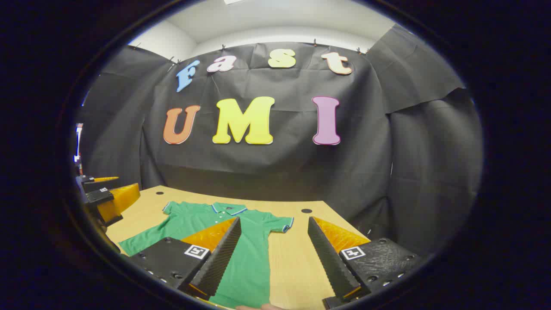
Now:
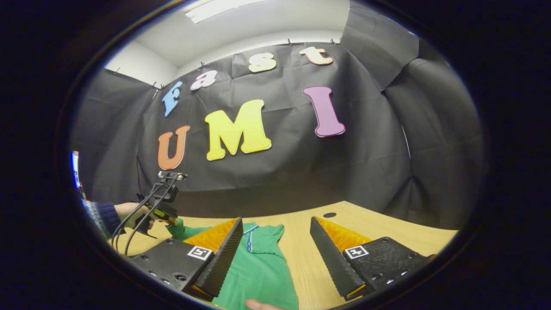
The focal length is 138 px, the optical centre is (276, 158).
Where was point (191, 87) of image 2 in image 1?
[208, 68]
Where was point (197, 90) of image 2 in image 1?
[213, 72]
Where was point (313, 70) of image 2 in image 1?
[329, 77]
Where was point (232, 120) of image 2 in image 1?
[242, 111]
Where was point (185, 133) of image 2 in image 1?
[195, 112]
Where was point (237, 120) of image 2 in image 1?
[247, 112]
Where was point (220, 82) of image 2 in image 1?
[237, 70]
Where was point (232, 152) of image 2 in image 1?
[237, 140]
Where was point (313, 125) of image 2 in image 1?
[313, 133]
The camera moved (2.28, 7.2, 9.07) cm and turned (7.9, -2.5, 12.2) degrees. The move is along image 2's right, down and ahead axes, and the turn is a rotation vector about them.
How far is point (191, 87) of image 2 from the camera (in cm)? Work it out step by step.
Match in image 1: (208, 68)
Lens distortion: too large to triangulate
Depth ≈ 79.7 cm
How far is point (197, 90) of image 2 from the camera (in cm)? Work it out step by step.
Match in image 1: (213, 72)
Lens distortion: too large to triangulate
Depth ≈ 77.7 cm
